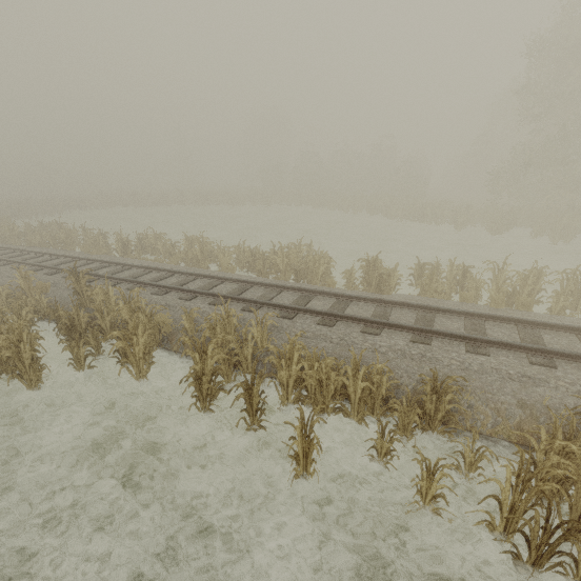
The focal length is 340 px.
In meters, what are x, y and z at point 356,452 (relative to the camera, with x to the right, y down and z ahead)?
(1.28, 3.15, 6.46)

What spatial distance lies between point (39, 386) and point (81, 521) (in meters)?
4.28

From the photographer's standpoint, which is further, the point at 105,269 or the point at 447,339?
the point at 105,269

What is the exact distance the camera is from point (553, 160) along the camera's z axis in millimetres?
21655

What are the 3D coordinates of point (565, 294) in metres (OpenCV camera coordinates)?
(9.19, 0.14, 11.46)

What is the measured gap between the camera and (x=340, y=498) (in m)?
5.53

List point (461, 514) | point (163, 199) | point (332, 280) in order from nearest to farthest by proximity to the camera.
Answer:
point (461, 514)
point (332, 280)
point (163, 199)

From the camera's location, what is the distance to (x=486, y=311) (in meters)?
10.3

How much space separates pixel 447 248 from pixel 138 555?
2128 cm

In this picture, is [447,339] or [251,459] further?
[447,339]

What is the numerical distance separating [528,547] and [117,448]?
22.6 feet

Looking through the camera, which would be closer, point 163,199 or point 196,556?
point 196,556

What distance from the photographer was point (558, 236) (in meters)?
20.6

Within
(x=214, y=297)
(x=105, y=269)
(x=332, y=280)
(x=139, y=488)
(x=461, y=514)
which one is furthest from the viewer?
(x=105, y=269)

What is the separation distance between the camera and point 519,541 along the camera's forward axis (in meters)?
4.87

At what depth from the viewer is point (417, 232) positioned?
1037 inches

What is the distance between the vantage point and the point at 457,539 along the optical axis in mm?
4900

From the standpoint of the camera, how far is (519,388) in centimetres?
677

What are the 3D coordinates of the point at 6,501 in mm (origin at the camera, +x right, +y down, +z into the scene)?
(-4796, 3568, 5436)

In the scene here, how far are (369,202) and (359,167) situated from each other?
1650cm
